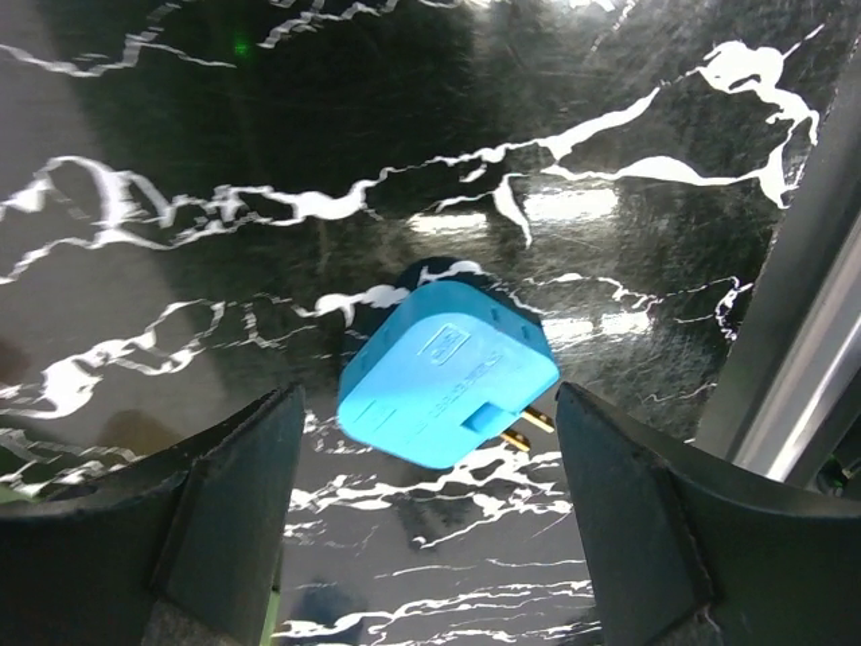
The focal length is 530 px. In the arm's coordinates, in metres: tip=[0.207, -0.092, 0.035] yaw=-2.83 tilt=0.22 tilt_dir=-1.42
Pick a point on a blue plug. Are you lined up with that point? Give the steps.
Blue plug: at (455, 364)
Spot straight below the gripper: (428, 365)
Offset right in the image ≈ 0.008 m
Offset up in the image ≈ -0.001 m
Image right, in the arm's axes = (cos(yaw), sin(yaw)) = (cos(-2.83), sin(-2.83)) = (-0.952, -0.307)
Image up, in the arm's axes = (-sin(yaw), cos(yaw)) = (0.307, -0.952)
Move = offset right · image right + offset up · image up = 0.008 · (-0.952, -0.307) + (-0.001) · (0.307, -0.952) = (-0.008, -0.002) m
Goal = tip + move = (0.207, -0.092) + (-0.008, -0.002) = (0.199, -0.094) m
Distance to move = √((-0.008)² + (-0.002)²) = 0.008 m
Lined up (within 0.02 m)? 0.008 < 0.02, so yes
